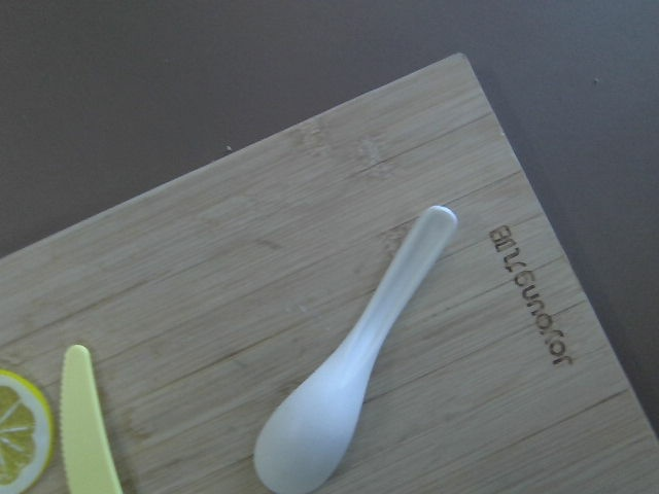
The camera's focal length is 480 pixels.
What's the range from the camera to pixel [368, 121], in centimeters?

22.7 centimeters from the camera.

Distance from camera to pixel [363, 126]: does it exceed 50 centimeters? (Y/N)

N.

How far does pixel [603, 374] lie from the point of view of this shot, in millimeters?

Approximately 218 millimeters.

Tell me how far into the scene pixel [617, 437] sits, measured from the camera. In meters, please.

It's roughly 0.216 meters from the lens.

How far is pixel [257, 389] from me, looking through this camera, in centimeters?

It's roughly 21.8 centimeters from the lens.

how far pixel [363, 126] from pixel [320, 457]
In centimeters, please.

That's roughly 15.1 centimeters.

